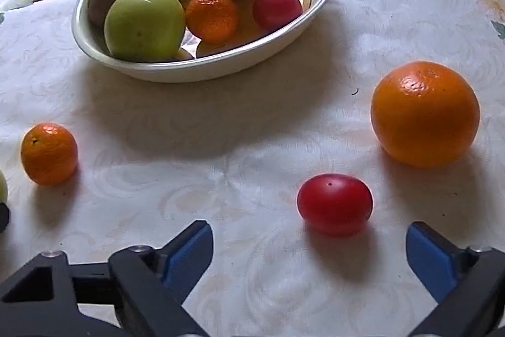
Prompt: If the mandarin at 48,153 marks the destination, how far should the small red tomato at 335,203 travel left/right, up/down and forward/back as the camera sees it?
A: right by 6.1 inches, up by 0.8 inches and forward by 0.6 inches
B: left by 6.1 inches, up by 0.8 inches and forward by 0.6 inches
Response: B: left by 6.1 inches, up by 0.8 inches and forward by 0.6 inches

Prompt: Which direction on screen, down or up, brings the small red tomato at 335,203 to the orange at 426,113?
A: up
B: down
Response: A: up

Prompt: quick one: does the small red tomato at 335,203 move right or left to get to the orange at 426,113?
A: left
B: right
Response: B: right

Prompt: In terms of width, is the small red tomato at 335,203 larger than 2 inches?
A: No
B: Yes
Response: A: No

